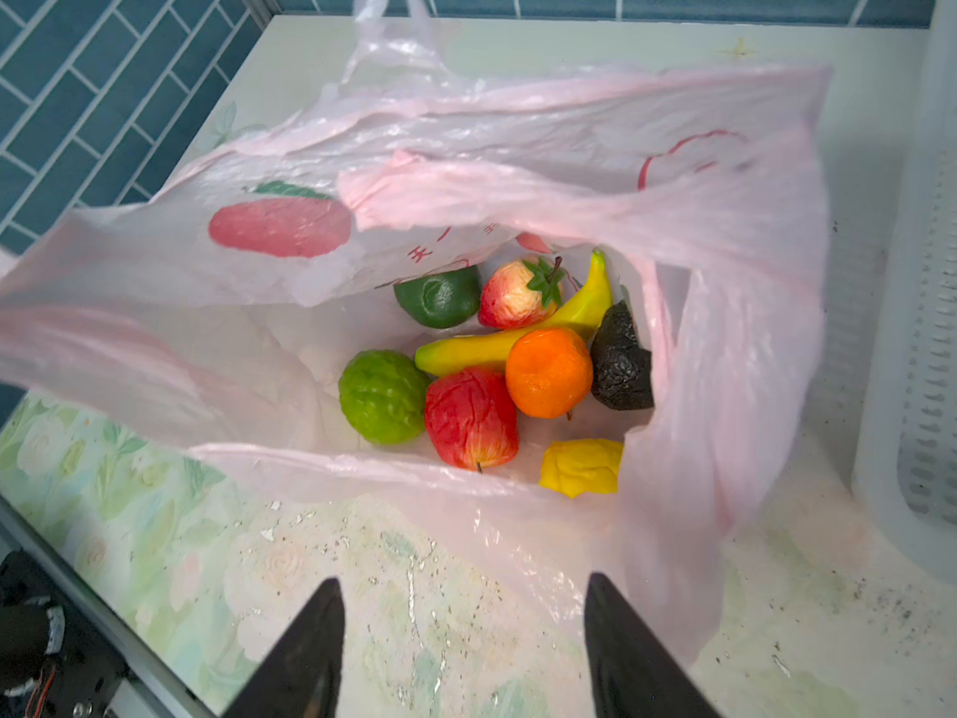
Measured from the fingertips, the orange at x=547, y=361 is 0.19 m away.
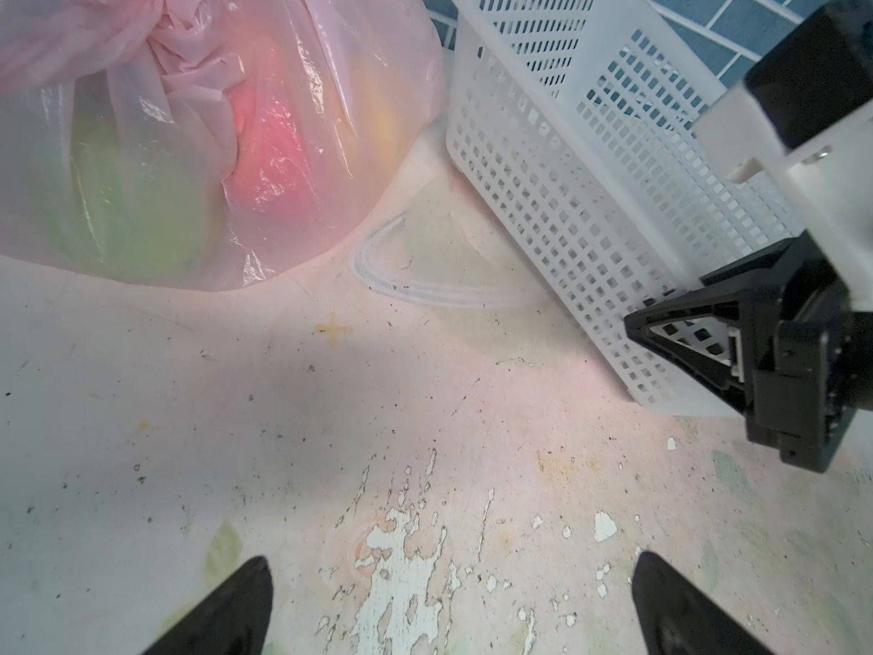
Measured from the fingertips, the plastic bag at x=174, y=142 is 0.21 m away.
